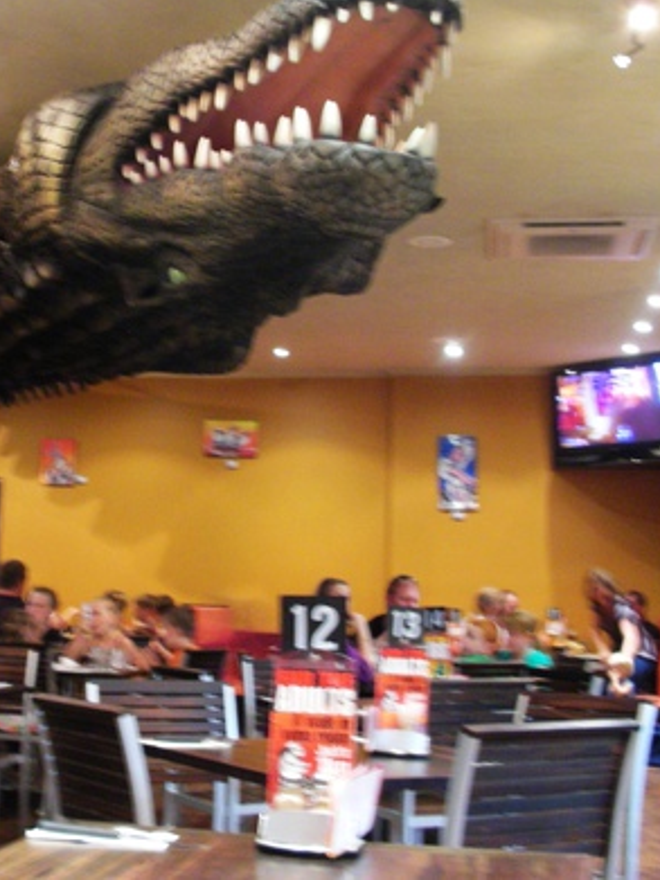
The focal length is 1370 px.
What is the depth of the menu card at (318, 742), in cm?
191.3
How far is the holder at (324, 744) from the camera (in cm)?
191.3
